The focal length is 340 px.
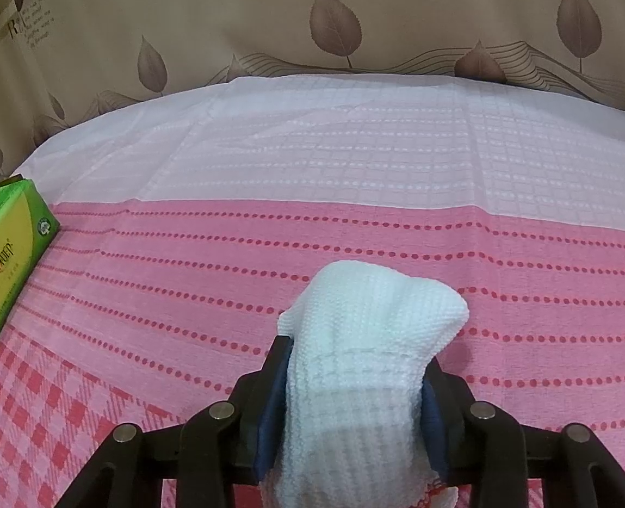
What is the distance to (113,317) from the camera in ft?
0.535

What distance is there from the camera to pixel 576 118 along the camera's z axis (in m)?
0.218

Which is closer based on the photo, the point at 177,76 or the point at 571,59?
the point at 571,59

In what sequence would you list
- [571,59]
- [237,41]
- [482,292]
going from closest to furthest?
[482,292] < [571,59] < [237,41]

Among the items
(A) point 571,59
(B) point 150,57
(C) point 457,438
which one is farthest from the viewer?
(B) point 150,57

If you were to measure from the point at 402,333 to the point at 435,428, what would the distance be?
0.095 ft

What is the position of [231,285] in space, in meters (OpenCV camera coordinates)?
(-0.040, 0.015, 0.162)

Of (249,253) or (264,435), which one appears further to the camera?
(249,253)

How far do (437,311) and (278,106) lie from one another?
0.866 ft

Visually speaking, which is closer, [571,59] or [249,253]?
[249,253]

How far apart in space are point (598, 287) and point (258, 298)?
0.166m

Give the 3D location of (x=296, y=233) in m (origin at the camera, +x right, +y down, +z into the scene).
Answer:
(-0.009, -0.011, 0.178)

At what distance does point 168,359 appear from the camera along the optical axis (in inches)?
5.51

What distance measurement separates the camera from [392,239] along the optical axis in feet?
0.534

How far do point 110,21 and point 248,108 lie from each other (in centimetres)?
29.5

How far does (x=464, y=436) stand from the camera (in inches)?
2.52

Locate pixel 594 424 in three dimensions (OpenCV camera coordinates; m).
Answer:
(0.106, 0.066, 0.081)

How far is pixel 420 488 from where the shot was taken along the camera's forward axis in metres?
0.068

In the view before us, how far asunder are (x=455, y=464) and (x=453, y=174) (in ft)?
0.557

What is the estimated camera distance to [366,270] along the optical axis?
0.107 m

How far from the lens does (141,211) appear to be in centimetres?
22.6

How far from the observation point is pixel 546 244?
141 mm

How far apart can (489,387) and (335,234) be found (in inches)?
4.11
